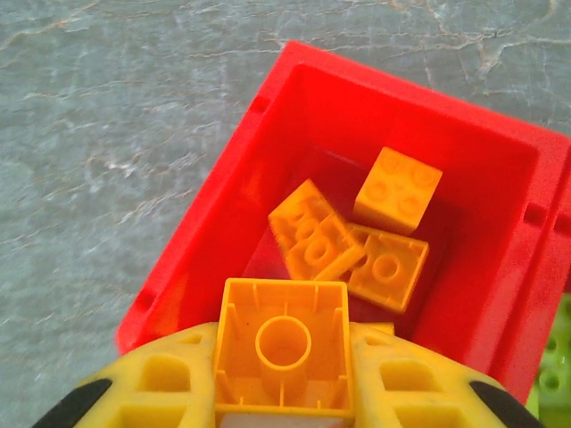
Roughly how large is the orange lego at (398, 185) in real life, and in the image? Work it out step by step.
Real size ~ 3.8 cm
Edges: (379, 227), (412, 158)
Size in pixels = sqrt((412 - 379)**2 + (227 - 158)**2) = 76 px
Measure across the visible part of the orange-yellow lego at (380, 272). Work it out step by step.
Real size ~ 3.4 cm
Edges: (373, 301), (391, 233)
Size in pixels = sqrt((391 - 373)**2 + (301 - 233)**2) = 70 px
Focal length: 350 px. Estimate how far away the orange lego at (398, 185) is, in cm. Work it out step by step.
Distance from the camera = focal length * real size / size in pixels = 350 * 3.8 / 76 = 17.5 cm
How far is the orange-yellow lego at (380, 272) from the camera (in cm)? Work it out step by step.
Distance from the camera = focal length * real size / size in pixels = 350 * 3.4 / 70 = 17.0 cm
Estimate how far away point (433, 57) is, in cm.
23.1
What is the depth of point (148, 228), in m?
0.221
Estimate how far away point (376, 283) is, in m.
0.168
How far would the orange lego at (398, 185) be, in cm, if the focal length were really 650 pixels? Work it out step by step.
Distance from the camera = focal length * real size / size in pixels = 650 * 3.8 / 76 = 32.5 cm
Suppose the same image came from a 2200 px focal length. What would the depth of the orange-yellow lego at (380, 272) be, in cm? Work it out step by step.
Distance from the camera = focal length * real size / size in pixels = 2200 * 3.4 / 70 = 106.9 cm
